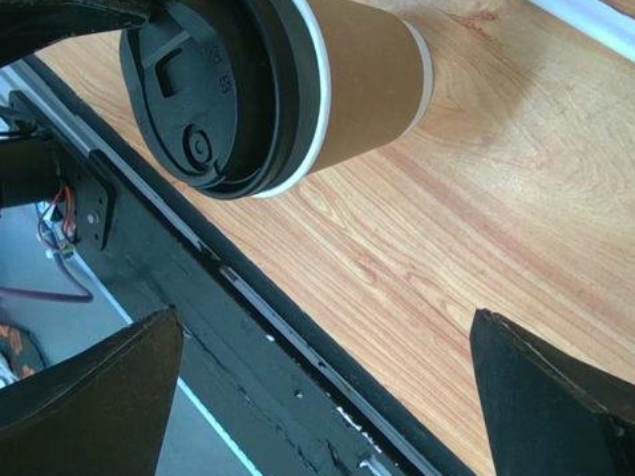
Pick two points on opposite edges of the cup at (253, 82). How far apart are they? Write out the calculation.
Physical size: about 13.5 cm
Edges: (126, 82), (432, 82)
Apparent size = 432 - 126 = 306 px
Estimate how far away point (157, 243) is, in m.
0.477
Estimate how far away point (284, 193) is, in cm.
36.3
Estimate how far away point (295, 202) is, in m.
0.358
